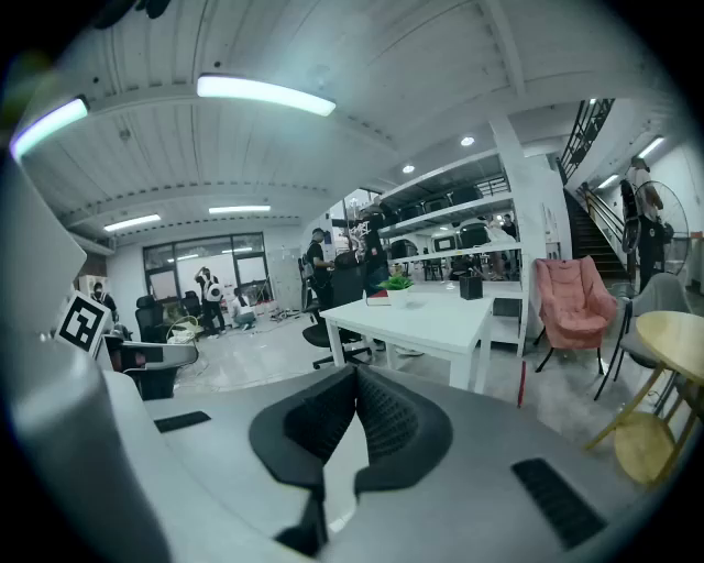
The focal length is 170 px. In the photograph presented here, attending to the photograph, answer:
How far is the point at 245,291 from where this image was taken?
4.503 m

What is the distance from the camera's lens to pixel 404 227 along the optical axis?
2011mm

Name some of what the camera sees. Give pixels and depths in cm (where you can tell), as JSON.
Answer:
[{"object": "pink chair", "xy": [571, 304]}, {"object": "white table", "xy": [440, 319], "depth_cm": 60.2}, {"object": "black holder", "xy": [471, 287], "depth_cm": 73.9}, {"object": "potted plant", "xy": [395, 287], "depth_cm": 83.4}]

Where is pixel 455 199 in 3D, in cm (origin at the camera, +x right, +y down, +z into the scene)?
(104.4, -86.9, 148.4)

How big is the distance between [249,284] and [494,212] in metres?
5.815

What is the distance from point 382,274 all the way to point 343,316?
3.270 feet

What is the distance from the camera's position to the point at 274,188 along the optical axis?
304.8cm

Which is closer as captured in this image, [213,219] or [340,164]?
[340,164]

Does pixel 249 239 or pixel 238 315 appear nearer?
pixel 238 315

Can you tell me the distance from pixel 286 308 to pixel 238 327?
4.884 feet

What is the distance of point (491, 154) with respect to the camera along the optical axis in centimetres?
103.9

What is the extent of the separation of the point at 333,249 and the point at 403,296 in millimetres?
5674

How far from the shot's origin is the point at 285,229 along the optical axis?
5140 mm

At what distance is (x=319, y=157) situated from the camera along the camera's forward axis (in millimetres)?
2421

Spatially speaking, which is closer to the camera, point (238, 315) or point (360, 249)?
point (360, 249)

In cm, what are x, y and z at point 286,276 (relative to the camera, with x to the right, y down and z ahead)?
(-211.1, -18.6, 485.1)

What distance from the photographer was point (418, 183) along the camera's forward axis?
1.693 metres

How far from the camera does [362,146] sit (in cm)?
229.6
